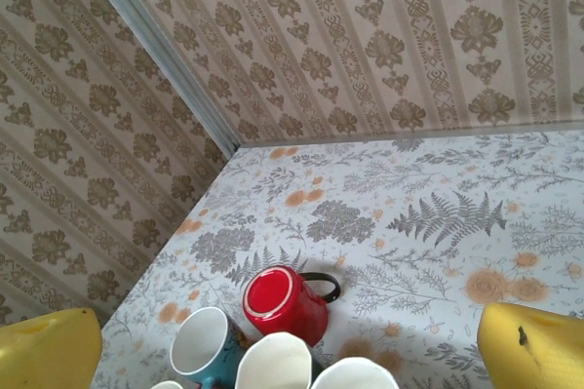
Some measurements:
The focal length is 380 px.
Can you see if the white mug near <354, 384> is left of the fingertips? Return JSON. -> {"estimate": false}
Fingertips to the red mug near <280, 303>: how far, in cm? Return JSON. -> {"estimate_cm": 37.6}
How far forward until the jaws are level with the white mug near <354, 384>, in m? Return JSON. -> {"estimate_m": 0.155}
